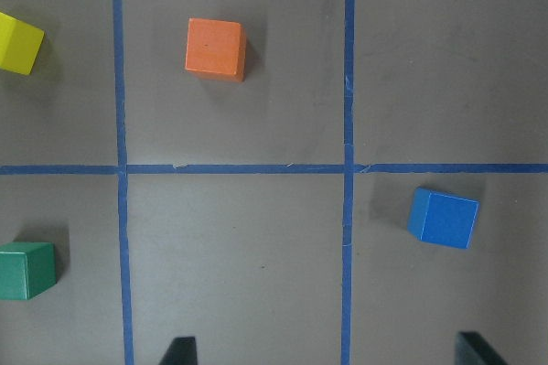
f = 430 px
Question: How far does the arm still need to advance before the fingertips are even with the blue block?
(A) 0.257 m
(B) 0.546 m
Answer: A

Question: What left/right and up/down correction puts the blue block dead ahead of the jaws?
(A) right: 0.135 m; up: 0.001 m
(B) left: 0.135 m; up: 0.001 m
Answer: A

